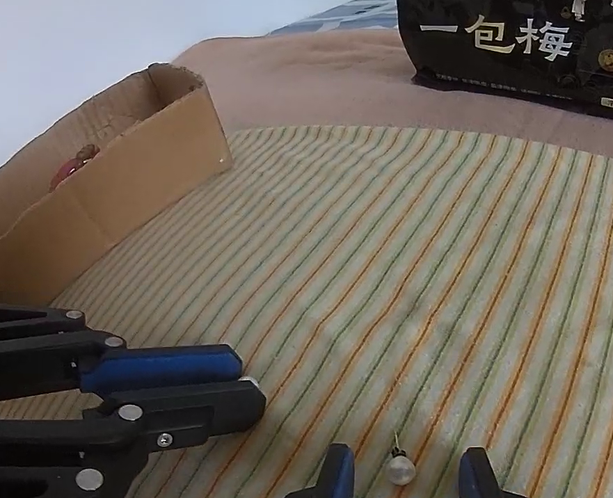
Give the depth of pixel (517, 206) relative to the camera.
Approx. 18.5 cm.
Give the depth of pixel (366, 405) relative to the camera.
Approx. 13.3 cm.
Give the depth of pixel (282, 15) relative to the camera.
Approx. 76.2 cm.
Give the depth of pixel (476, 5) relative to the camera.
Approx. 26.2 cm.
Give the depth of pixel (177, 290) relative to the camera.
Approx. 20.8 cm.
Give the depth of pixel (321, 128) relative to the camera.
Approx. 28.9 cm.
